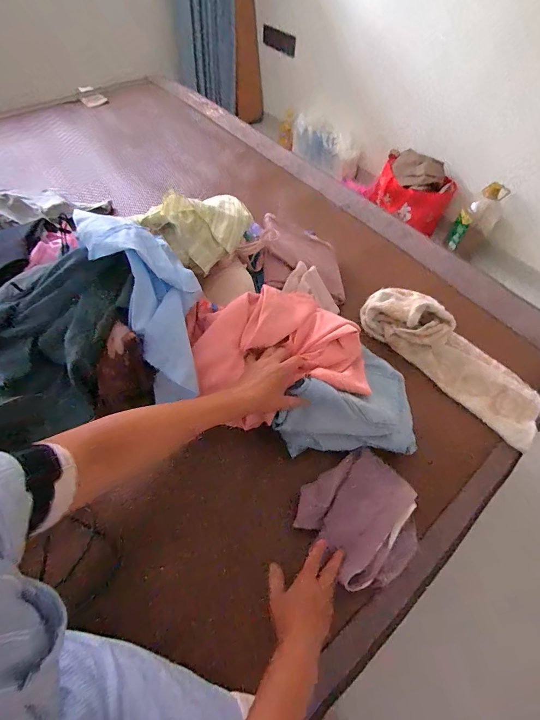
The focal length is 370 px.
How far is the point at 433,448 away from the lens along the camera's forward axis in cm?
65.8

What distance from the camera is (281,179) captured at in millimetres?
1090

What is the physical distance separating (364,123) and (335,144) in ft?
0.573

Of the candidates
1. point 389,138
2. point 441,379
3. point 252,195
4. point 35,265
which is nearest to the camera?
point 35,265

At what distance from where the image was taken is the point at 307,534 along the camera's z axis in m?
0.559

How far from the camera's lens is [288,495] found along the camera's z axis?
0.593 metres

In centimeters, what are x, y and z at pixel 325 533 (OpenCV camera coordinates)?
(8.3, 26.0, 55.0)

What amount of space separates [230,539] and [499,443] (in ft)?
1.666

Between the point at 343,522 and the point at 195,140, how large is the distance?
3.972ft

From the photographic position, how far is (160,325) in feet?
1.805

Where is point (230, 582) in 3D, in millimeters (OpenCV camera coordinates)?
(-59, 331, 546)

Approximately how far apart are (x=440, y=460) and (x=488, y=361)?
9.92 inches

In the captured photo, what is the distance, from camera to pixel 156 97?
4.137 feet

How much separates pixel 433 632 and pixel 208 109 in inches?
89.15

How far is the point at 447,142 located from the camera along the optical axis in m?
1.786

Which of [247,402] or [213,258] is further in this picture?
[213,258]

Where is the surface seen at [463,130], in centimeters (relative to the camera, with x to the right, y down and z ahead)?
(91.5, -108.2, 172.7)

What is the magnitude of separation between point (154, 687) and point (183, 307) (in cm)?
48.4

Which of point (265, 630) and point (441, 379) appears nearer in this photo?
point (265, 630)

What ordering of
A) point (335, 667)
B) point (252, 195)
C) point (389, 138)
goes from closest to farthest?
point (335, 667) → point (252, 195) → point (389, 138)

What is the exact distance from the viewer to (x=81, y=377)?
1.834ft

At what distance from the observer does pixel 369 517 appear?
550 millimetres

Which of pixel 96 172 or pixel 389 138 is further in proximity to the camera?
pixel 389 138
